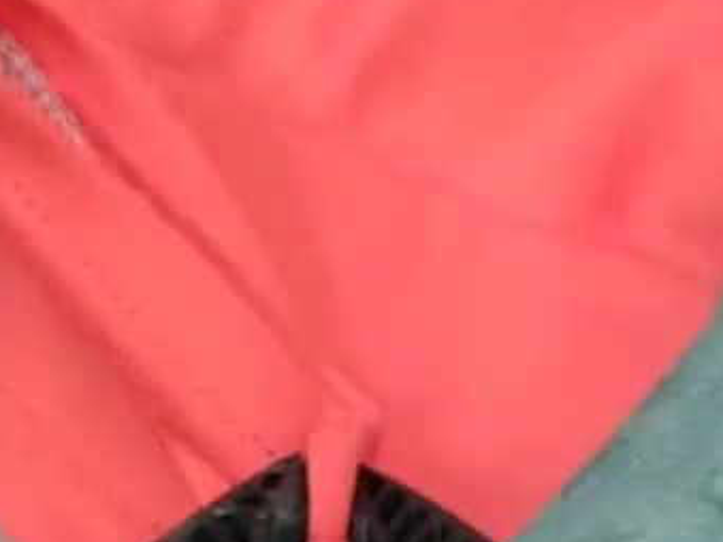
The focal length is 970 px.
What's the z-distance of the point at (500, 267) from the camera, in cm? About 17.8 centimetres.
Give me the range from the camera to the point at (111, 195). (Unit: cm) About 15.9 centimetres.
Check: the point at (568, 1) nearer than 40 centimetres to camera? Yes.
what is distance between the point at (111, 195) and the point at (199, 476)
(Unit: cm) About 4.8 centimetres.
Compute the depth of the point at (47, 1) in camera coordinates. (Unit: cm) About 15.7 centimetres.
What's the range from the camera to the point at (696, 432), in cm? About 20.6 centimetres.
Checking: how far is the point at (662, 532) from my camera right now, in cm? About 20.7 centimetres.
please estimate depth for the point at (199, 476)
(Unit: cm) About 16.2 centimetres.
